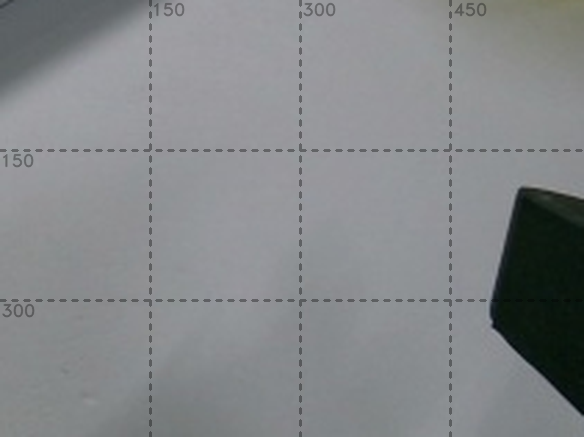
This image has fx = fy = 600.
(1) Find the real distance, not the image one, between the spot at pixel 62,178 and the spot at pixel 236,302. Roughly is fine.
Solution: Close to 7 centimeters.
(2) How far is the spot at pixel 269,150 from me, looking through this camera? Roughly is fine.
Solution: Somewhere near 20 centimeters.
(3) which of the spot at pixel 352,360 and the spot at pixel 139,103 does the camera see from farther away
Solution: The spot at pixel 139,103 is deeper.
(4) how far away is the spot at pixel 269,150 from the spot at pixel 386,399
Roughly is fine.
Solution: It's about 9 centimeters.
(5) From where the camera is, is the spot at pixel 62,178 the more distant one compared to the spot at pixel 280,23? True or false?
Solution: false
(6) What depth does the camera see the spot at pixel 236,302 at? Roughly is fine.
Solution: Close to 16 centimeters.
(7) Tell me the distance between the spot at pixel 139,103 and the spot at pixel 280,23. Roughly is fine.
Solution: I'd say 7 centimeters.
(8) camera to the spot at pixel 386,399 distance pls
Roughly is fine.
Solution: The spot at pixel 386,399 sits about 15 centimeters away.
